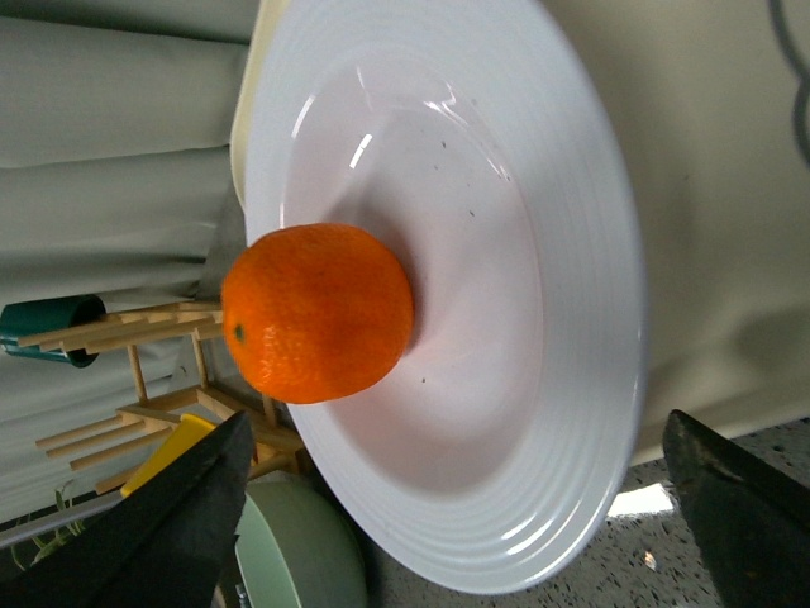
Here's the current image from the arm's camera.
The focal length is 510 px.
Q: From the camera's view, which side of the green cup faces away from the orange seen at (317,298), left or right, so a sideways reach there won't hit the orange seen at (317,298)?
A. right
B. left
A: B
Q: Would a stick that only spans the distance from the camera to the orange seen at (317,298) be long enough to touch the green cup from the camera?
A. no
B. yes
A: A
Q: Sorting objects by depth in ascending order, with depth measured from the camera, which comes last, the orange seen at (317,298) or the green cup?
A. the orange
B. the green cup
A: B
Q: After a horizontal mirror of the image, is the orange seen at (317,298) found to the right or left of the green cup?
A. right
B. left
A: B
